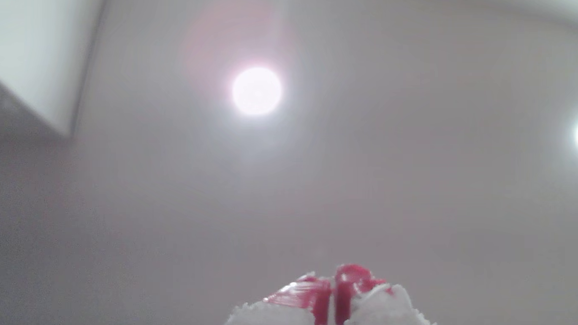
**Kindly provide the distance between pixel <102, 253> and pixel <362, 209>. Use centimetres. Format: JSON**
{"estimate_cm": 50.0}

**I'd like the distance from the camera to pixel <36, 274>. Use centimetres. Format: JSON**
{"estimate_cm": 91.8}

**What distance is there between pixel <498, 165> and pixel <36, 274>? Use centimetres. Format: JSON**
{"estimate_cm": 96.1}

